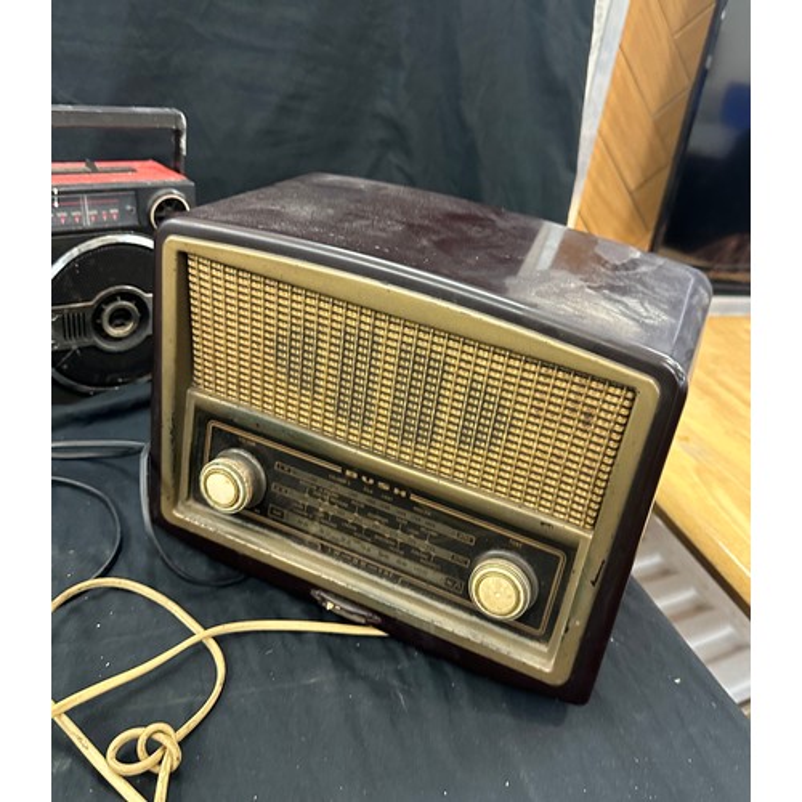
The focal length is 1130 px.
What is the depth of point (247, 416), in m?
0.749
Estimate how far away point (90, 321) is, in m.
0.900
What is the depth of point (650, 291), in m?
0.691
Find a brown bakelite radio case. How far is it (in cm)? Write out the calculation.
Pixel: (419, 414)
Edge pixels: (159, 294), (645, 515)
Span in the image = sqrt((645 - 159)^2 + (515 - 294)^2) = 534 px
True span ≈ 33.3 cm
Distance = focal length * true span / span in the image = 1130 * 33.3 / 534 = 70.5 cm
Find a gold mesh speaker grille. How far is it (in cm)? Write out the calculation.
Pixel: (409, 390)
Edge pixels: (191, 313), (611, 464)
Span in the image = sqrt((611 - 191)^2 + (464 - 313)^2) = 446 px
True span ≈ 27.3 cm
Distance = focal length * true span / span in the image = 1130 * 27.3 / 446 = 69.2 cm
